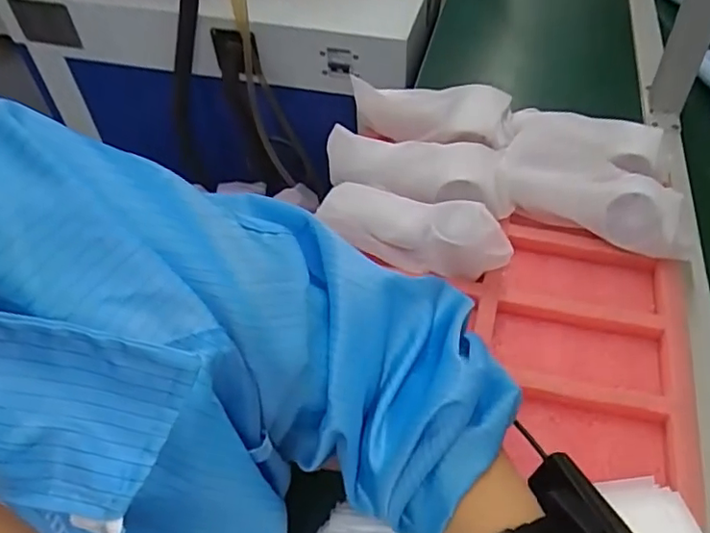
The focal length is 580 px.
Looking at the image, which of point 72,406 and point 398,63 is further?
point 398,63

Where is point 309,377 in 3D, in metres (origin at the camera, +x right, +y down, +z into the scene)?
(-0.022, 0.057, 0.298)

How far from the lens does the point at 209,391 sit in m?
0.243

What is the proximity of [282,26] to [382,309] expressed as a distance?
624 millimetres

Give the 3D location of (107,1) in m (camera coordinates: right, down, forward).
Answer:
(-0.354, -0.381, 0.908)

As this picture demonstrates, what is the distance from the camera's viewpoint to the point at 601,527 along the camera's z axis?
0.297 m

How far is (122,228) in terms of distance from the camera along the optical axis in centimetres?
22.6

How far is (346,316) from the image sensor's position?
1.031ft

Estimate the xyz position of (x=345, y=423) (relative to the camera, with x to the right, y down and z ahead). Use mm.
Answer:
(-5, 86, 314)

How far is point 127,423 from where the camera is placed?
207mm

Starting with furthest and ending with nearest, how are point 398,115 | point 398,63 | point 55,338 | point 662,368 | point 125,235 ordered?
point 398,63
point 398,115
point 662,368
point 125,235
point 55,338

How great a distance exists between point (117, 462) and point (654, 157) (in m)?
0.530

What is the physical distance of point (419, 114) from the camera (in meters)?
0.622

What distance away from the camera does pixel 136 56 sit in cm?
93.8

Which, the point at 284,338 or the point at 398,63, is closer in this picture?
the point at 284,338

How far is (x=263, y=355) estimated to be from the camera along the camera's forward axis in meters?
0.271

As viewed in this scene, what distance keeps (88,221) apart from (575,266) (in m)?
0.429

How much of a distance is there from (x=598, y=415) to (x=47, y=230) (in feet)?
1.231

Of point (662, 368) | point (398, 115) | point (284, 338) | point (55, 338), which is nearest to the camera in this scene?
point (55, 338)

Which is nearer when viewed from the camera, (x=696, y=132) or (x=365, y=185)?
(x=365, y=185)

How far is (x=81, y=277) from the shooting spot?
21.1 centimetres

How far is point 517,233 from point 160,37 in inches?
25.64

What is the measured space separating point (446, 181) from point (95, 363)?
40.3 centimetres
